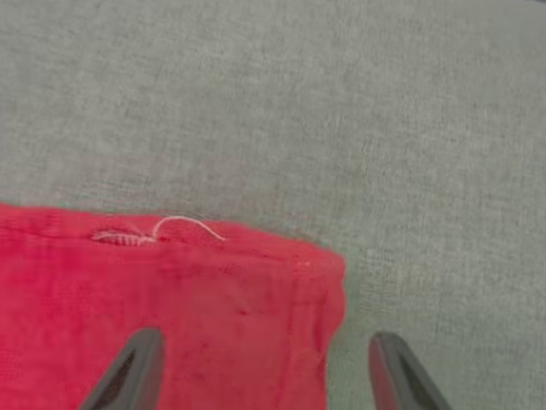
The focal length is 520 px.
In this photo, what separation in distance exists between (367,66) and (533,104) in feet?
0.24

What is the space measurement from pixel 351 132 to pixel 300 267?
6.3 cm

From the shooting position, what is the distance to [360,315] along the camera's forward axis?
0.18 meters

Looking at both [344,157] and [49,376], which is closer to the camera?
[49,376]

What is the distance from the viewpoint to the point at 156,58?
20.7 centimetres

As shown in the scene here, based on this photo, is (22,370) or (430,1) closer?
(22,370)

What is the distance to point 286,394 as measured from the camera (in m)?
0.16

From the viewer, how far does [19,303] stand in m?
0.16

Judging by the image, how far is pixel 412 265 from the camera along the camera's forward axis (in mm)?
186

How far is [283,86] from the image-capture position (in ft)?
0.69

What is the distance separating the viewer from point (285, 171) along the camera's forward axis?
0.19m

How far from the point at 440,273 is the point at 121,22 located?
157 mm

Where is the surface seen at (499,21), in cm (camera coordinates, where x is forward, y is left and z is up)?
(24.5, -10.2, 8.2)

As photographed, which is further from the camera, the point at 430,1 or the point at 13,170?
the point at 430,1

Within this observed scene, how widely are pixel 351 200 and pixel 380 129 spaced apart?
0.04 metres

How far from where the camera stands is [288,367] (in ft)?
0.53

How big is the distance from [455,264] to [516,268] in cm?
2.4

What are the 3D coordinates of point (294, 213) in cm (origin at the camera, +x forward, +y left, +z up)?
(18.7, -0.7, -0.3)

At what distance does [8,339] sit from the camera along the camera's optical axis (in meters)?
0.15

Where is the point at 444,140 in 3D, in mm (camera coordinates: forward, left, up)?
(211, -68, 25)
